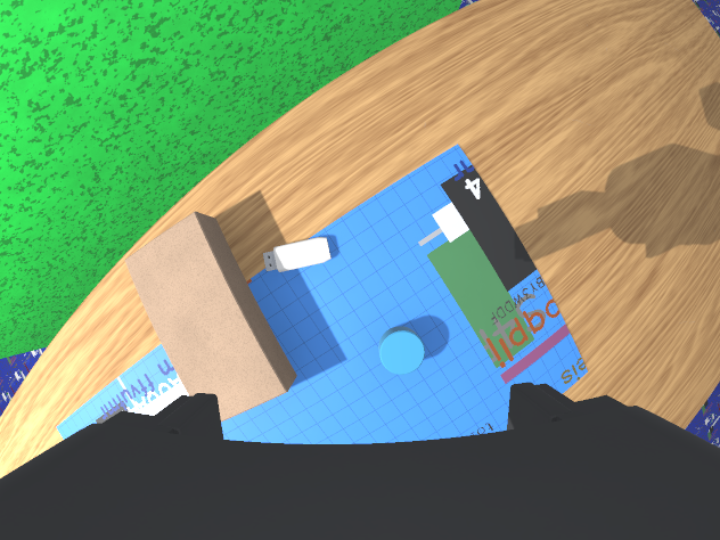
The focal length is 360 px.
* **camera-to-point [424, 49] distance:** 10.5 inches
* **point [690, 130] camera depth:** 10.5 inches
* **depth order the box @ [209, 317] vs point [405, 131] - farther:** point [405, 131]
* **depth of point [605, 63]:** 10.5 inches
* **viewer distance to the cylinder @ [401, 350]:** 9.7 inches
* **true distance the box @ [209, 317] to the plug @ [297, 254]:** 3.1 inches
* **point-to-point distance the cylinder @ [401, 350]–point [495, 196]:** 5.6 inches
